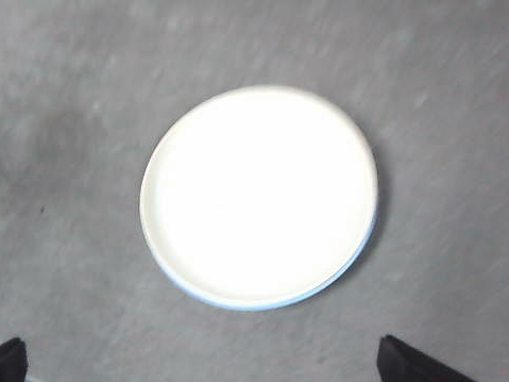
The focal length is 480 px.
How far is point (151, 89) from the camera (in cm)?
52.6
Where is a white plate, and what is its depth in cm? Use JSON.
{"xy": [258, 201], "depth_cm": 44.0}
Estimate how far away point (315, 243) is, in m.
0.405
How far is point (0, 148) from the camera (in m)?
0.547
